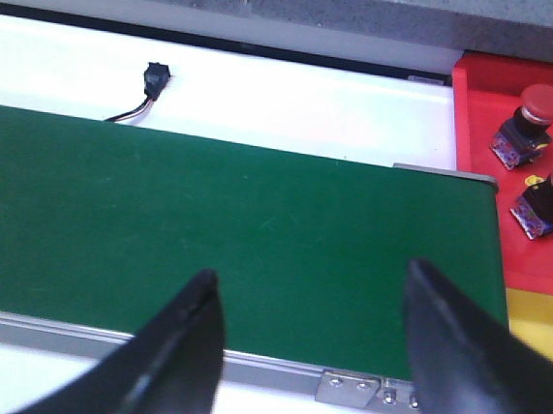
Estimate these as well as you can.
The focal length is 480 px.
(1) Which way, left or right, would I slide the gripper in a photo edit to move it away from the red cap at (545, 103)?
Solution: Left
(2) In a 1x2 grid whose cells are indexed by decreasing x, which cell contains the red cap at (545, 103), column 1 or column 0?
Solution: Column 0
